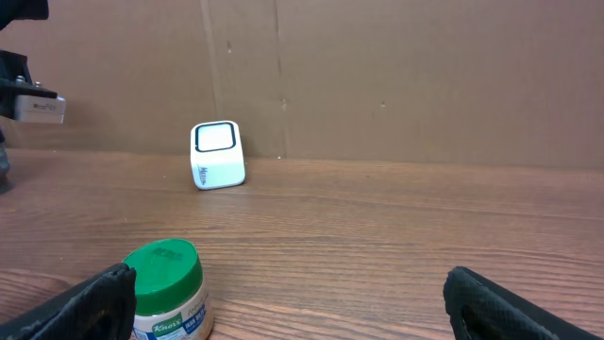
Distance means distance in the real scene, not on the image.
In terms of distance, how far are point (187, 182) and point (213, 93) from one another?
196 mm

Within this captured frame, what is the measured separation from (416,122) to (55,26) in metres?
0.79

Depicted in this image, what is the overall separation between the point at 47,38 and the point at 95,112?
180 mm

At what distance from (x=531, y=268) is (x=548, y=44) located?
0.37 meters

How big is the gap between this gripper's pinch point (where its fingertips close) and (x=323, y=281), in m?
0.26

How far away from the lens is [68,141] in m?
0.78

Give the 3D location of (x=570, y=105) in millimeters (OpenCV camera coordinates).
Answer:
(457, -107, 511)

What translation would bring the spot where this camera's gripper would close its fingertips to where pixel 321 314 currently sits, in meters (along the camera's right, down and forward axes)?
(0.022, 0.109, 0.206)

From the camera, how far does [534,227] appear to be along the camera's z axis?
40.6cm

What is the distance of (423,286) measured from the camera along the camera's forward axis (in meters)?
0.33

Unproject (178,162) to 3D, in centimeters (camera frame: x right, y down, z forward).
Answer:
(-26.3, -1.3, 66.8)

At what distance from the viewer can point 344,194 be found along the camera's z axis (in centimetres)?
51.2

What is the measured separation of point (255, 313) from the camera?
1.003 feet

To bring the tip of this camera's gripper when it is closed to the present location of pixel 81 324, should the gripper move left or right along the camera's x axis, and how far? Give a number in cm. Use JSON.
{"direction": "left", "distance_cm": 5.1}

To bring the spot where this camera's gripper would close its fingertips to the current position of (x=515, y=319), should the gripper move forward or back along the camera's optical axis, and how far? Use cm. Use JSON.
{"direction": "back", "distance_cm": 2.9}

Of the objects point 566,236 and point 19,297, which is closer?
point 19,297

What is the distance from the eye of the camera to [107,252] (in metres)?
0.40

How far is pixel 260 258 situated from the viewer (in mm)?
379

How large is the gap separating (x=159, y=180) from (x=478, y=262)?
21.26 inches

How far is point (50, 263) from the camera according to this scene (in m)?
0.39

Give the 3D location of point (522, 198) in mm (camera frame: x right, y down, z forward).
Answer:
(346, 46, 470)

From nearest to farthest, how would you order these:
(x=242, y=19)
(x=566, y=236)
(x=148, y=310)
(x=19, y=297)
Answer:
(x=148, y=310) → (x=19, y=297) → (x=566, y=236) → (x=242, y=19)

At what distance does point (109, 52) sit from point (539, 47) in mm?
814

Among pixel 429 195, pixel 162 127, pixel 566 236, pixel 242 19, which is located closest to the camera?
pixel 566 236

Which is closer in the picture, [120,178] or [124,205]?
[124,205]

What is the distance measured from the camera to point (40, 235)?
0.44 m
